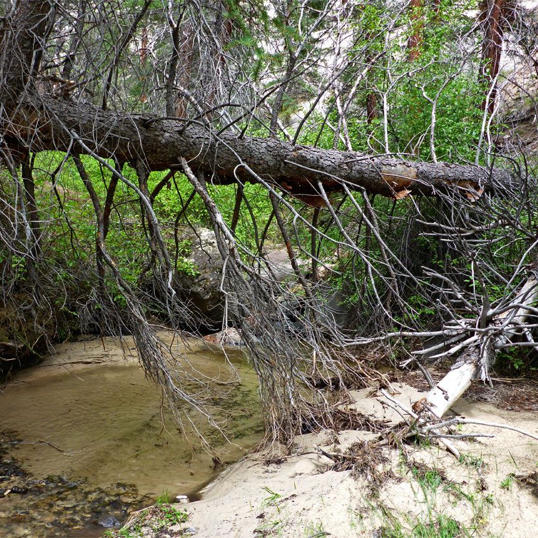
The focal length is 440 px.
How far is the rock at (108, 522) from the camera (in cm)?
352.3
